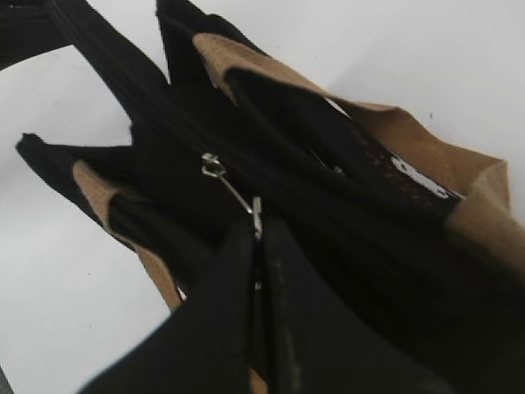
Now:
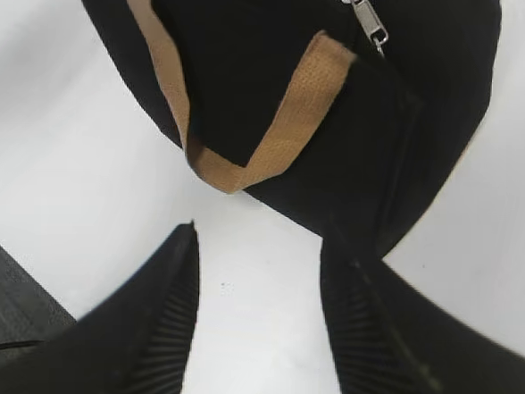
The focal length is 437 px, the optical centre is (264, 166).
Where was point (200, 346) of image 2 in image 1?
out of view
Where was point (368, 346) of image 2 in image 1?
on the gripper
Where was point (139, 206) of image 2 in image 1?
hidden
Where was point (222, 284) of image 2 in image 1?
out of view
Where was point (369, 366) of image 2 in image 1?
on the gripper
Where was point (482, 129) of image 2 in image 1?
out of view
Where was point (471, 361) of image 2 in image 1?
on the gripper
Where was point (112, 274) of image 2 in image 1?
out of view
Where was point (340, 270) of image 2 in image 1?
on the gripper
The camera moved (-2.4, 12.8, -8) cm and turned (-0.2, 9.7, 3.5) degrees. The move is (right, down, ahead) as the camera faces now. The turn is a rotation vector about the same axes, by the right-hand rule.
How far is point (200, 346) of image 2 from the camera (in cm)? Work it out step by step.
In image 1: out of view, so can't triangulate
Depth ≈ 36.9 cm
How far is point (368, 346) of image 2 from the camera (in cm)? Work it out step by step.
In image 1: it moves with the camera, so can't triangulate
Depth ≈ 8.0 cm
